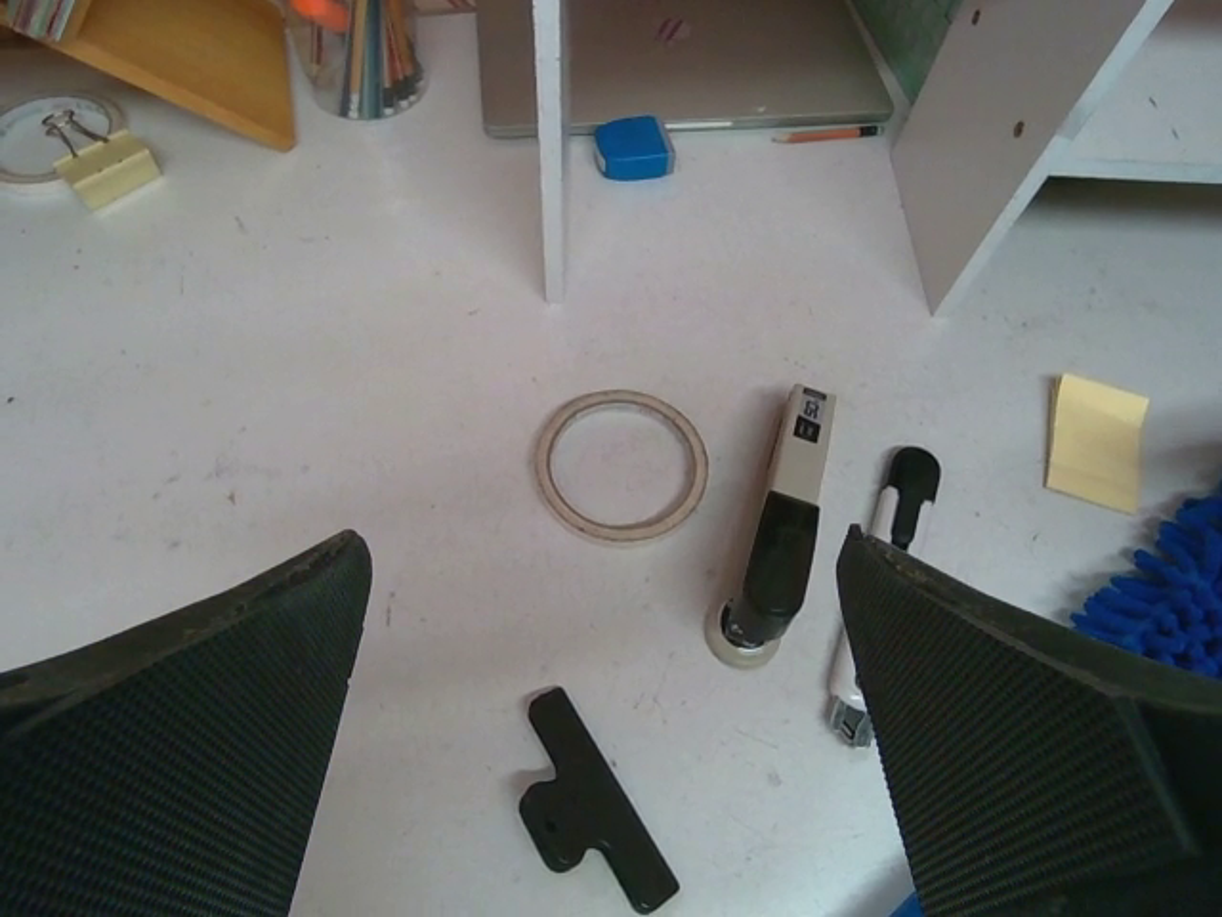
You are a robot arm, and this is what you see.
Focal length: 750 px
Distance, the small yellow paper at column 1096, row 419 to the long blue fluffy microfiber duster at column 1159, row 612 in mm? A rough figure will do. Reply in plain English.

128 mm

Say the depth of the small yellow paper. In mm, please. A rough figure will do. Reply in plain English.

Depth: 437 mm.

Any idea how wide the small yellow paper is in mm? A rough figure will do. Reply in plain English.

Roughly 54 mm.

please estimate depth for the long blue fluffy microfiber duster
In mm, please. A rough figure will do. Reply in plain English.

That's 357 mm.

